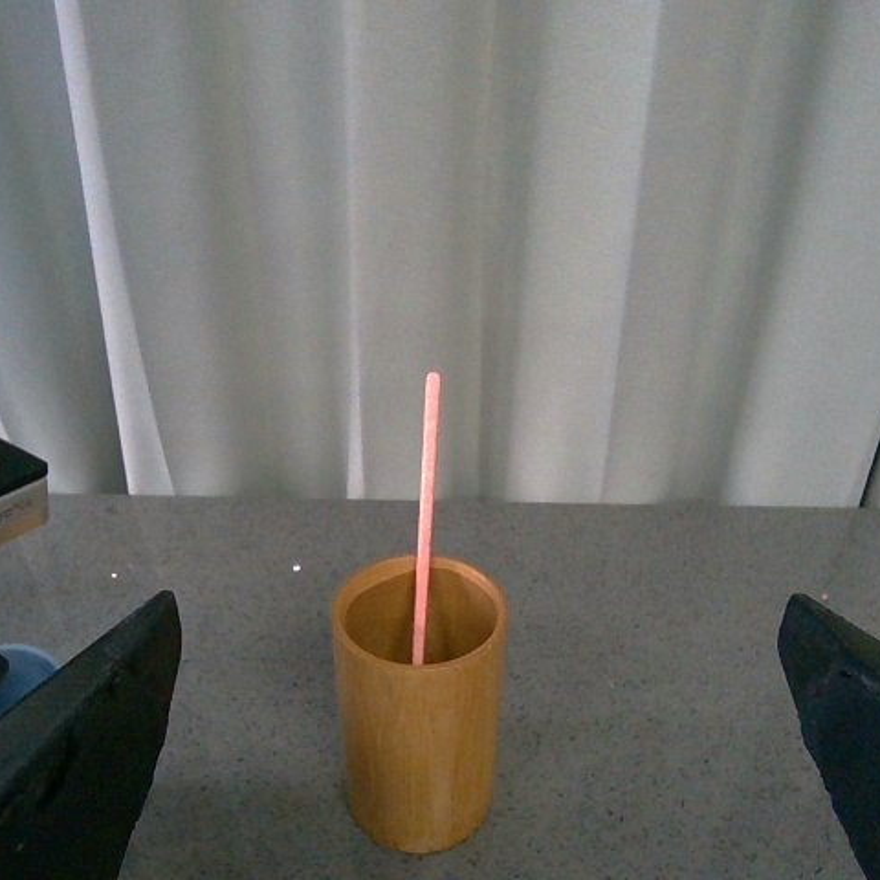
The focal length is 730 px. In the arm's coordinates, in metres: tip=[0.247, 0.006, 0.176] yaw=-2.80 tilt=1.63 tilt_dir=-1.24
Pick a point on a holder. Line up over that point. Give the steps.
Holder: at (420, 725)
Where the gripper would land: below the picture
Gap right in the picture ≈ -0.006 m
Gap up in the picture ≈ 0.150 m
Picture right, in the arm's axes = (cos(yaw), sin(yaw)) = (cos(-2.80), sin(-2.80)) = (-0.942, -0.335)
Picture up, in the arm's axes = (-sin(yaw), cos(yaw)) = (0.335, -0.942)
Move = gap right × picture right + gap up × picture up = -0.006 × (-0.942, -0.335) + 0.150 × (0.335, -0.942) = (0.056, -0.139) m
Goal = tip + move = (0.247, 0.006) + (0.056, -0.139) = (0.303, -0.133) m
Length of the move = √(0.056² + (-0.139)²) = 0.150 m
Lined up before moving (within 0.02 m)? 0.150 ≥ 0.02, so no
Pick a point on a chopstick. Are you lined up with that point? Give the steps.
Chopstick: at (424, 514)
Where the gripper would land: below the picture
Gap right in the picture ≈ -0.002 m
Gap up in the picture ≈ 0.231 m
Picture right, in the arm's axes = (cos(yaw), sin(yaw)) = (cos(-2.80), sin(-2.80)) = (-0.942, -0.335)
Picture up, in the arm's axes = (-sin(yaw), cos(yaw)) = (0.335, -0.942)
Move = gap right × picture right + gap up × picture up = -0.002 × (-0.942, -0.335) + 0.231 × (0.335, -0.942) = (0.079, -0.217) m
Goal = tip + move = (0.247, 0.006) + (0.079, -0.217) = (0.326, -0.211) m
Length of the move = √(0.079² + (-0.217)²) = 0.231 m
Lined up (within 0.02 m)? 0.231 ≥ 0.02, so no
